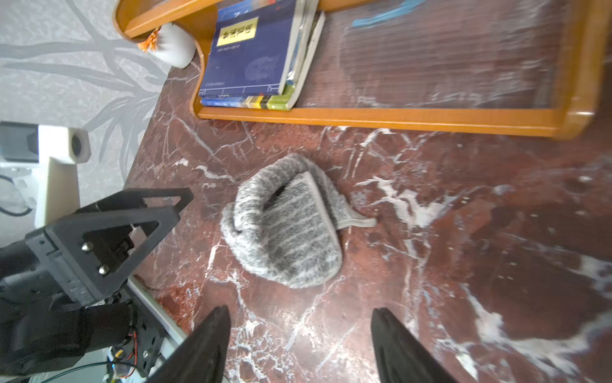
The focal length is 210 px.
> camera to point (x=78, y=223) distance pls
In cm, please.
About 16.9 centimeters.
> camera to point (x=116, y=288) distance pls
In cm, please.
About 17.9 centimeters.
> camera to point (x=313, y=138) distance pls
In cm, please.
About 30.0 centimeters.
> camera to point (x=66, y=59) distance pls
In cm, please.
About 47.5 centimeters.
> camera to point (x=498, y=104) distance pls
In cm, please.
About 20.4 centimeters.
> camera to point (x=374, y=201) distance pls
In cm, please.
About 24.0 centimeters.
